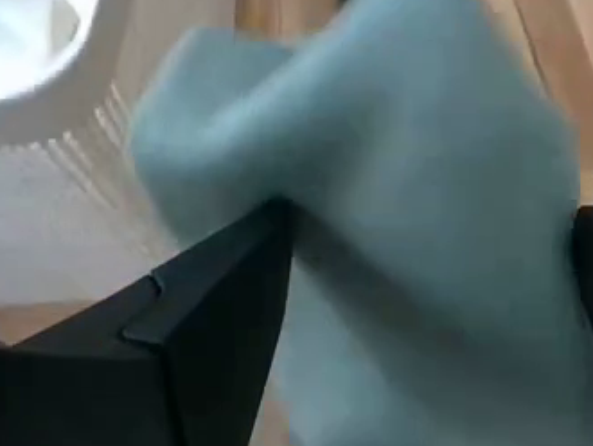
the hanging cloth at <380, 171> side relative to gripper (left/right): Left.
